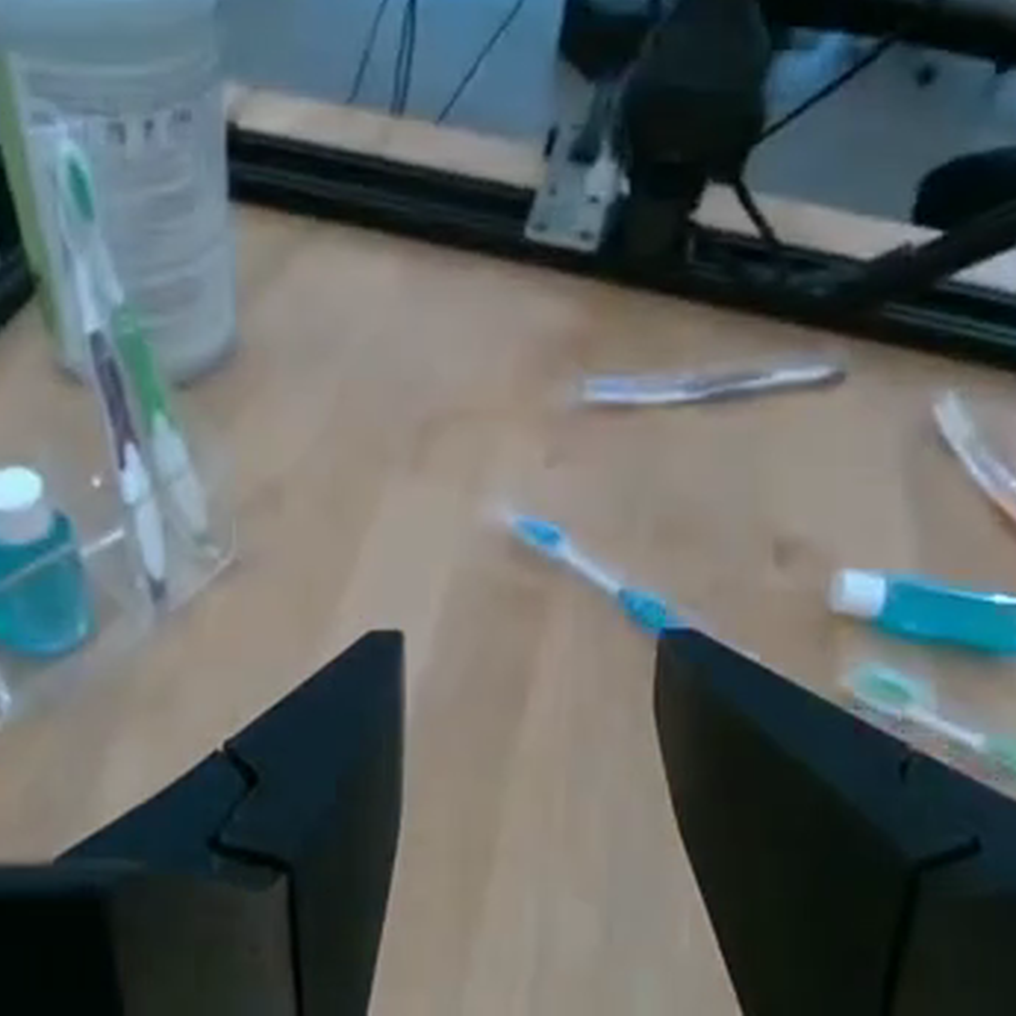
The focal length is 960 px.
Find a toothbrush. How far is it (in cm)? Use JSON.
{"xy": [884, 690], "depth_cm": 42.8}
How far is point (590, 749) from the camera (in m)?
0.402
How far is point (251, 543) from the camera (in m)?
0.465
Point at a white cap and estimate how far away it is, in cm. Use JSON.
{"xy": [22, 516], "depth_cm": 34.7}
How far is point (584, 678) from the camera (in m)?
0.426
